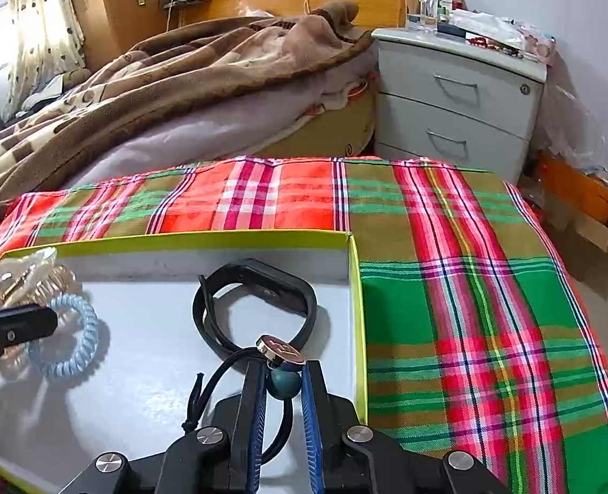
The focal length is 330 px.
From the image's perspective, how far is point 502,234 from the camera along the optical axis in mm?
211

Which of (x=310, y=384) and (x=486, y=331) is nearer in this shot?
(x=310, y=384)

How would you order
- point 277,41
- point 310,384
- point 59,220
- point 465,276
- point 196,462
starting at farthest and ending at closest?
point 277,41 → point 59,220 → point 465,276 → point 310,384 → point 196,462

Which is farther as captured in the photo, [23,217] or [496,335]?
[23,217]

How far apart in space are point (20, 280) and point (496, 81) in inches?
31.31

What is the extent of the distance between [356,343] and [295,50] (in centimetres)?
73.2

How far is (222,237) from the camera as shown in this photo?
0.178 metres

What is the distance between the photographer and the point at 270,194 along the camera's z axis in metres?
0.244

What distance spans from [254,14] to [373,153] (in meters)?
0.940

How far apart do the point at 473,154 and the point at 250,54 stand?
0.674m

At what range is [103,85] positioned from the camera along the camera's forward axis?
2.666 feet

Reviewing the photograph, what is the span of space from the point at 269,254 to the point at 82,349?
12.2 cm

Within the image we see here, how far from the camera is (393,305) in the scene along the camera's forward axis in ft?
0.574

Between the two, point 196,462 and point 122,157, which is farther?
point 122,157

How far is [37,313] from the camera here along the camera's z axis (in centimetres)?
13.8

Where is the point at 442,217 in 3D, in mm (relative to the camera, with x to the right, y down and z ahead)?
(100, -23, 223)

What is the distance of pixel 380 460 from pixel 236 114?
1.870ft

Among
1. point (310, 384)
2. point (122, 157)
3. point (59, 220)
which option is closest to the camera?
point (310, 384)

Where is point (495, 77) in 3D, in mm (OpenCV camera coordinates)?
(401, -366, 534)

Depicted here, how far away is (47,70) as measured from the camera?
5.170 ft

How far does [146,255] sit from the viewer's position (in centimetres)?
18.7

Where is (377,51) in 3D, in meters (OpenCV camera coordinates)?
(0.194, -0.505, 0.721)

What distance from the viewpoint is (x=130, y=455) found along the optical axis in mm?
113
